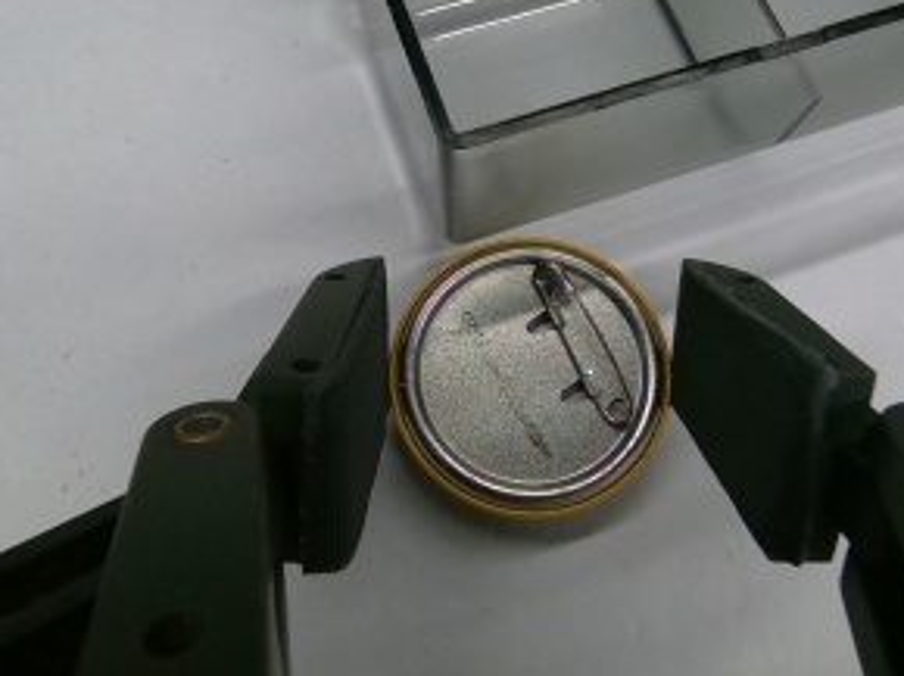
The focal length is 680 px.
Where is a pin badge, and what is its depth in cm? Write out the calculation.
Location: (528, 384)
Edge pixels: (391, 378), (665, 378)
Size in the image = 665 − 391 = 274 px
True size ≈ 4.0 cm
Distance from the camera = focal length × true size ÷ size in the image = 680 × 4.0 ÷ 274 = 9.9 cm
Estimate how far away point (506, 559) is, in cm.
11.0
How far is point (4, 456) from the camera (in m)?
0.112
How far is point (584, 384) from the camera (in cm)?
9.8
